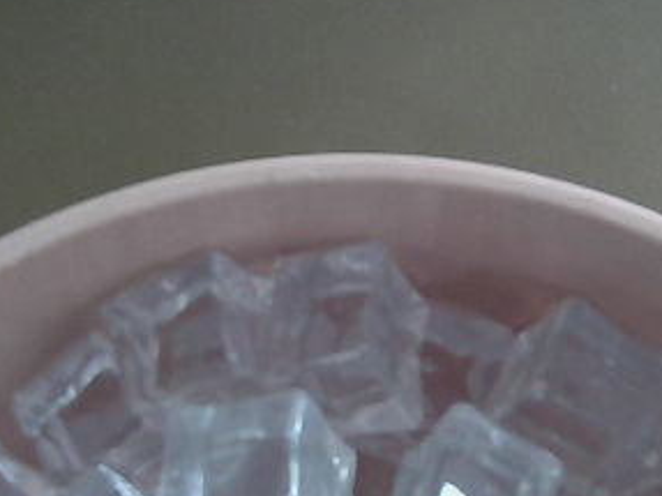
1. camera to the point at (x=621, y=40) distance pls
0.242 m
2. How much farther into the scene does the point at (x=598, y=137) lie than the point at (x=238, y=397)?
0.072 m
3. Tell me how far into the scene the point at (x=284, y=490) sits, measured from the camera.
0.167 m
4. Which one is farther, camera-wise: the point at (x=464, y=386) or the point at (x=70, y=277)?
the point at (x=464, y=386)
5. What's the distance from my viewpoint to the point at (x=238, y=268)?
0.164 m
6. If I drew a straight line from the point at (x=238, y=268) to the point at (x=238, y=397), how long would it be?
0.021 m
